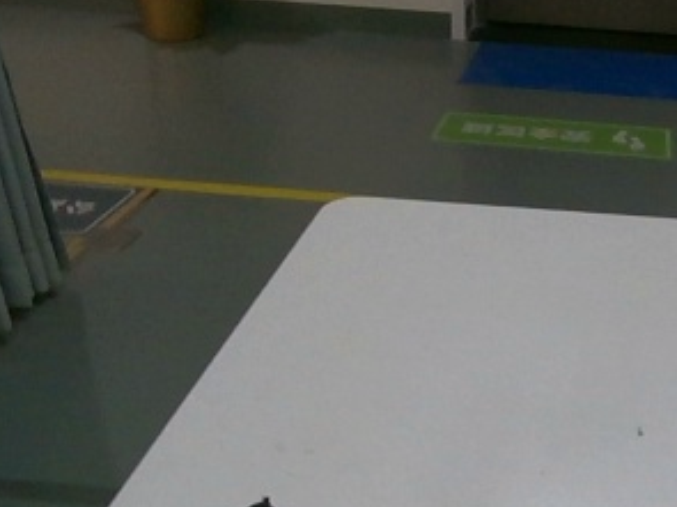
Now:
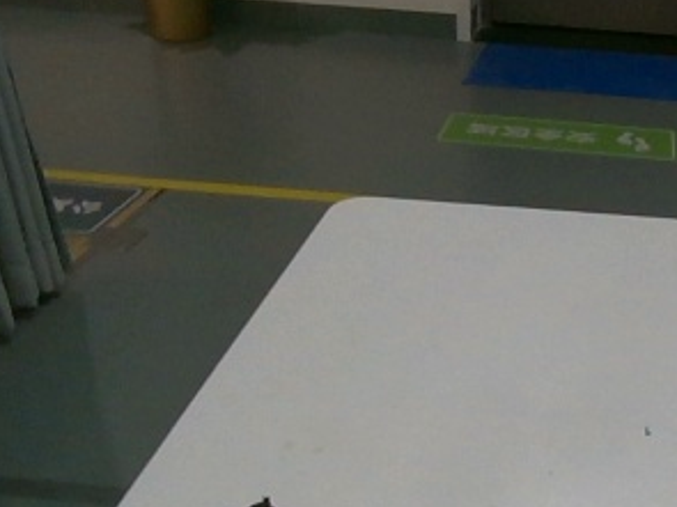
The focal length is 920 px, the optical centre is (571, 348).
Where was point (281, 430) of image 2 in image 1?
[273, 431]
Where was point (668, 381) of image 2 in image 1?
[662, 381]
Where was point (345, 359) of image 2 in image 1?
[338, 360]
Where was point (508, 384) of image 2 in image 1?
[501, 384]
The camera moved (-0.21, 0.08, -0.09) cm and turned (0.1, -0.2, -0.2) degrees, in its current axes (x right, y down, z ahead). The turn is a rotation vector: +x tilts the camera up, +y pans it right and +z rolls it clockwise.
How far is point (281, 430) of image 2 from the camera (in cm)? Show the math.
In image 1: (273, 431)
Lens distortion: small
With the camera's turn undone = (273, 431) rotated by (-0.1, 0.2, 0.2) degrees = (276, 431)
Shift in x = 276 - 281 = -5 px, too small to triangulate
Estimated depth ≈ 47.9 cm
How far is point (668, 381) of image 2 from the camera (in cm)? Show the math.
In image 1: (662, 381)
Lens distortion: small
With the camera's turn undone = (662, 381) rotated by (-0.1, 0.2, 0.2) degrees = (665, 383)
Shift in x = 665 - 668 = -3 px, too small to triangulate
Estimated depth ≈ 53.7 cm
